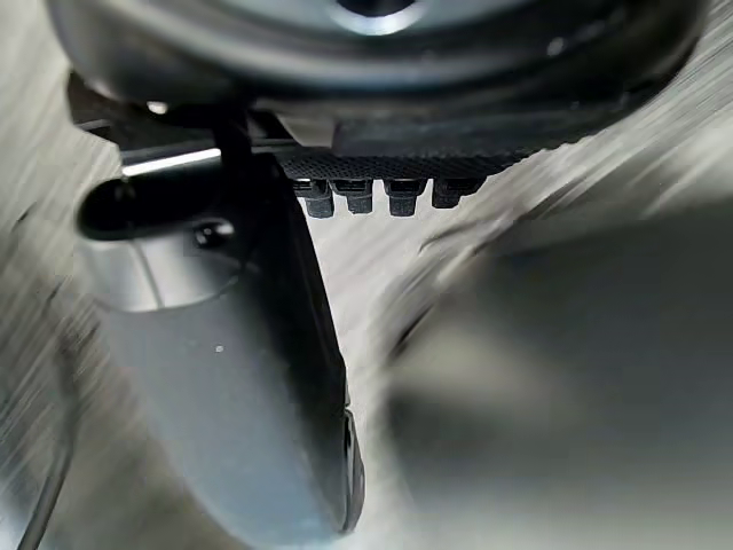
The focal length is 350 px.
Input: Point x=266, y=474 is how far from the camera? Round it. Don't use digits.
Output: six centimetres
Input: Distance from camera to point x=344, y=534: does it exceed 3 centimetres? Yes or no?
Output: yes
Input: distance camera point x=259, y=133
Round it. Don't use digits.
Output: six centimetres
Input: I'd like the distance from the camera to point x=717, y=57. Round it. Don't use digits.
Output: forty-one centimetres
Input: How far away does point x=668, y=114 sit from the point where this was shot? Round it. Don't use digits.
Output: forty-four centimetres
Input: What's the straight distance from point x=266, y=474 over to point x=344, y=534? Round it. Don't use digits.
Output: three centimetres
